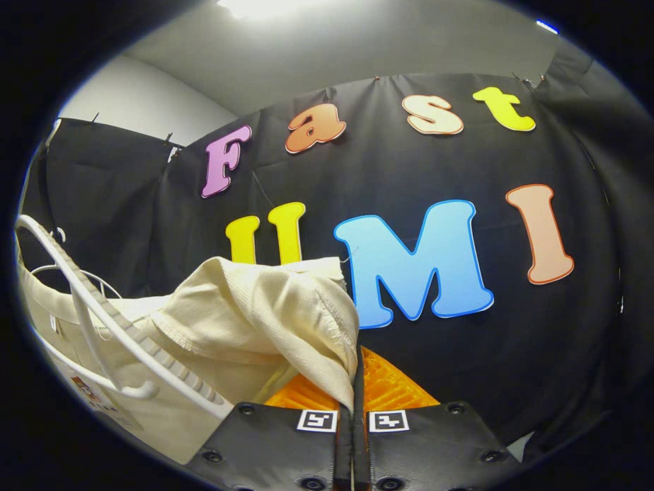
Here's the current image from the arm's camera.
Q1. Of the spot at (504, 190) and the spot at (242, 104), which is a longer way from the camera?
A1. spot at (242, 104)

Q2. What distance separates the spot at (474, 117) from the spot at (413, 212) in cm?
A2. 48.8

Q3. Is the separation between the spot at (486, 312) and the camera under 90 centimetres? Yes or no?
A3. yes

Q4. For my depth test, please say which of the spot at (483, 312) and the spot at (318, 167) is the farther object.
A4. spot at (318, 167)

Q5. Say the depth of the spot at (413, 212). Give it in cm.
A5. 53.3

